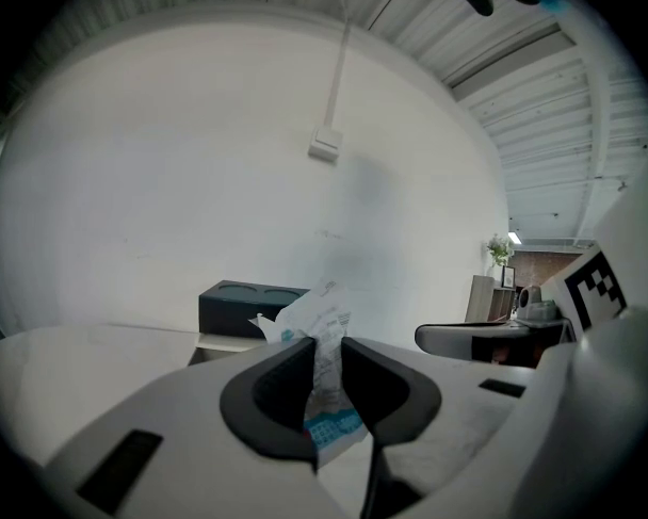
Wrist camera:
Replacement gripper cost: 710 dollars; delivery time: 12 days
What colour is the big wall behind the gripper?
The big wall is white.
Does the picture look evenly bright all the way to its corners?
No, the corners fade to black while the middle is fairly bright.
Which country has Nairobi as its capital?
Kenya
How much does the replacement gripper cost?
The replacement gripper costs 710 dollars.
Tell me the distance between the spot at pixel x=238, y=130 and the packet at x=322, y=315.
I get 52.5cm.
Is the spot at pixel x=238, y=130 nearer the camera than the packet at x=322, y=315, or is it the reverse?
That would be the packet at x=322, y=315.
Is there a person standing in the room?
No, there's nobody in view.
